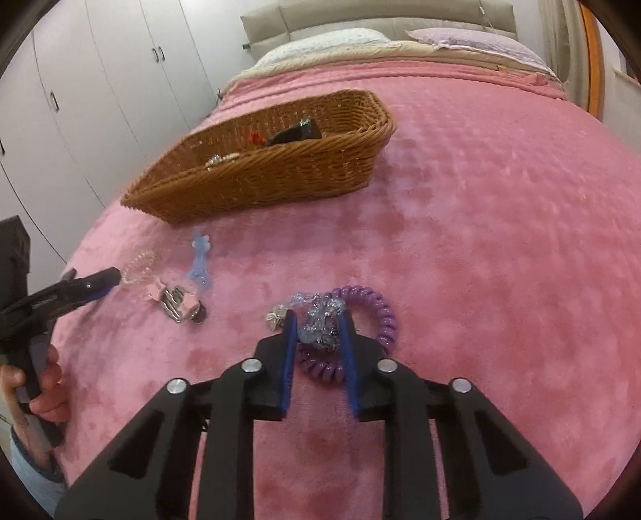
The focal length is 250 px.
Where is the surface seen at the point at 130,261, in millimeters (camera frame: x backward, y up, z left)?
(-228, -2, 222)

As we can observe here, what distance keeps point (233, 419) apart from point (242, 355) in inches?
3.12

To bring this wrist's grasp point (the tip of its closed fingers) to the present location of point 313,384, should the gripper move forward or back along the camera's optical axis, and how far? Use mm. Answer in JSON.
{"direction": "back", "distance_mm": 19}

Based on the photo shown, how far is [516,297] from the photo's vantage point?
0.109 metres

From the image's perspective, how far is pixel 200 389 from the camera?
67 millimetres

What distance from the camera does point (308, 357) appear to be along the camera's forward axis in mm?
116

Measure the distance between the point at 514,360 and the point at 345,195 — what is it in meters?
0.176

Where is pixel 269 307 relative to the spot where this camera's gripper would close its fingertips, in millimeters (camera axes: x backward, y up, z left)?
(-18, 7, 32)

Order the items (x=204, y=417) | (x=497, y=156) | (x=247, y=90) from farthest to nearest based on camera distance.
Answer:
(x=247, y=90) > (x=497, y=156) > (x=204, y=417)

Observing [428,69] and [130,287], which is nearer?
[130,287]

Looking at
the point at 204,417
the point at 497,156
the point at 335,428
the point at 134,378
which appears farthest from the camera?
the point at 497,156

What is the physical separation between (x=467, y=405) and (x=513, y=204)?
17.9cm

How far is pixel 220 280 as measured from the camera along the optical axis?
0.565 ft

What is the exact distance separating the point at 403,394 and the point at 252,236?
0.548 feet

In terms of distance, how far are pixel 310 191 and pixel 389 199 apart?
6.6 centimetres

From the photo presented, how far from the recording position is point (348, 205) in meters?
0.196

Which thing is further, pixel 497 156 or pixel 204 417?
pixel 497 156

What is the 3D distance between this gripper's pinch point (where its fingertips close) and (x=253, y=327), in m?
0.042

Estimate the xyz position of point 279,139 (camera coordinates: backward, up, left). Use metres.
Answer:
(-0.231, 0.125, 0.041)

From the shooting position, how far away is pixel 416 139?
25.8 centimetres

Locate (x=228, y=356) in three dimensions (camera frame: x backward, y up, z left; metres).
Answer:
(-0.130, -0.056, 0.053)

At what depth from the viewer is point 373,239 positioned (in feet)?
0.543

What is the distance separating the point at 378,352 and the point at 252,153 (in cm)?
15.5

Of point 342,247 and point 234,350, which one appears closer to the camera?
point 234,350

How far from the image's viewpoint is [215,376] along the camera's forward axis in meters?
0.122

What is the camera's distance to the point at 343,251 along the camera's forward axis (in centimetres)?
16.4

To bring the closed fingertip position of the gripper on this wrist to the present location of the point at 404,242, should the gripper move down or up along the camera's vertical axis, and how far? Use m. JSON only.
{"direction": "up", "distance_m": 0.048}
